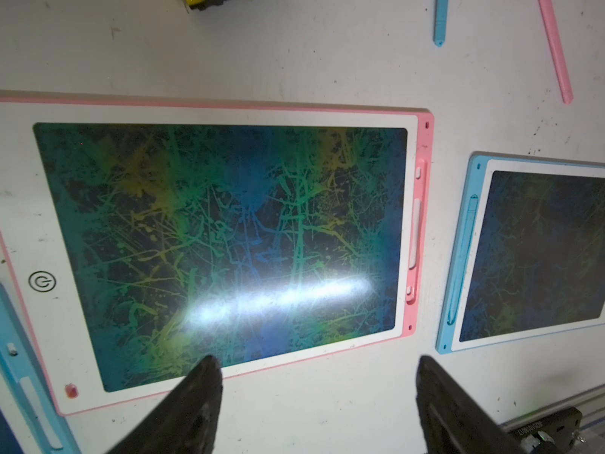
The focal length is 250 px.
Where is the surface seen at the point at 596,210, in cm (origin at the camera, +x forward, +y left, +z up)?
(26.2, -33.0, 1.8)

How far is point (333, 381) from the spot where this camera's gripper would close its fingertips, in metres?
0.17

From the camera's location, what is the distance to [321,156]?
0.606 ft

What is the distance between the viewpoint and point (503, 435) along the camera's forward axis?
0.06 metres

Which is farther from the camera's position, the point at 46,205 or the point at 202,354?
the point at 202,354

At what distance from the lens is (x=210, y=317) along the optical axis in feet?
0.64

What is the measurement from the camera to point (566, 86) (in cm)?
21.9

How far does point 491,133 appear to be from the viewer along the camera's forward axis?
0.703 feet

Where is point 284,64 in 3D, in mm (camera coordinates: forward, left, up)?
(168, 11, 100)

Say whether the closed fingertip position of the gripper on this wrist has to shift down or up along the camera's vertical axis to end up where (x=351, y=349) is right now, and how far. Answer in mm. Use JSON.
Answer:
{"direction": "down", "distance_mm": 56}

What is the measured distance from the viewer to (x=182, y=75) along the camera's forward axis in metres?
0.16

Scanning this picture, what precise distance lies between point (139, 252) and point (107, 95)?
8.8cm

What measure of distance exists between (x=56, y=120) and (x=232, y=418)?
0.23 meters

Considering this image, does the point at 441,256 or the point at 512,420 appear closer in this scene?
the point at 441,256

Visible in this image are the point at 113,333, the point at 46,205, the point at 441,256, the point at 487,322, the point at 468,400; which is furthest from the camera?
the point at 487,322

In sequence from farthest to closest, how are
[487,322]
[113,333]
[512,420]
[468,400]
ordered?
[512,420]
[487,322]
[113,333]
[468,400]

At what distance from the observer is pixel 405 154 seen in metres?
0.20

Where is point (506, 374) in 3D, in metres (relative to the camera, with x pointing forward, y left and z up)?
(0.295, -0.251, -0.170)

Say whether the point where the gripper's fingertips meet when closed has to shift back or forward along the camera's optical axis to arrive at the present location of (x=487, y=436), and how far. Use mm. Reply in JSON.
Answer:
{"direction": "back", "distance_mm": 38}

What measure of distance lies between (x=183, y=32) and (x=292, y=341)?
0.21 metres

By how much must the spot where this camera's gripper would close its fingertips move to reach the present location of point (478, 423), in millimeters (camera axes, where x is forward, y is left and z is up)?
(-34, -38, 4)

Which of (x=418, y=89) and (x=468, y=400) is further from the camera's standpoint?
(x=418, y=89)

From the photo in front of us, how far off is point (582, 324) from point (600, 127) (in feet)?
0.77

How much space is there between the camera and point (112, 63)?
14.8 centimetres

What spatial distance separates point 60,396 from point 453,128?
345 mm

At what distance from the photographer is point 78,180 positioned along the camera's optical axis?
0.16 metres

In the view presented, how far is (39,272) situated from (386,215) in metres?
0.23
